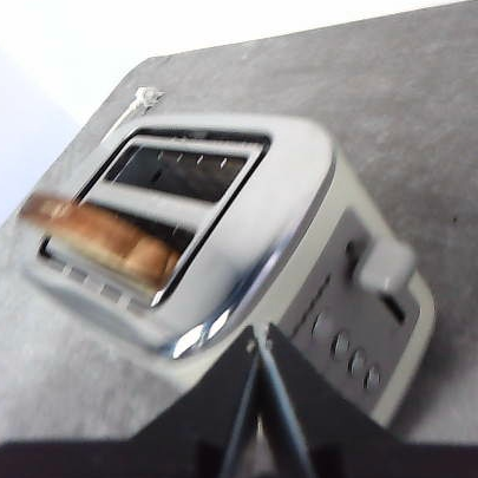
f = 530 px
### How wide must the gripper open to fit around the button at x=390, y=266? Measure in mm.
23 mm.

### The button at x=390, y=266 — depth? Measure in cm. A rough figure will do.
26 cm.

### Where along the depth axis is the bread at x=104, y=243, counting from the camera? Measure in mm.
285 mm.

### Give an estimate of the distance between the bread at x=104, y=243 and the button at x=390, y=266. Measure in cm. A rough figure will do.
15 cm.

